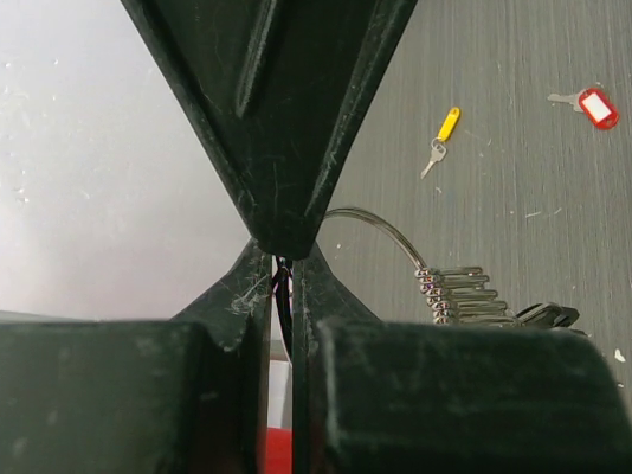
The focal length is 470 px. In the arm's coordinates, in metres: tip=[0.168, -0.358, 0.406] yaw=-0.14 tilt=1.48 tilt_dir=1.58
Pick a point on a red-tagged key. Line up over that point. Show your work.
Red-tagged key: at (594, 101)
Where the gripper would land: right of the image
Error right in the image ~ -0.015 m
Error up in the image ~ 0.244 m
Image right, in the arm's axes = (cos(yaw), sin(yaw)) = (cos(-0.14), sin(-0.14)) = (0.990, -0.140)
Image up, in the arm's axes = (-sin(yaw), cos(yaw)) = (0.140, 0.990)
Move = error right * image right + error up * image up = -0.015 * (0.990, -0.140) + 0.244 * (0.140, 0.990) = (0.019, 0.244) m
Goal = tip + move = (0.168, -0.358) + (0.019, 0.244) = (0.187, -0.114) m
Length of the move = sqrt(0.019**2 + 0.244**2) = 0.245 m
Lined up before moving (within 0.02 m)? 0.245 >= 0.02, so no
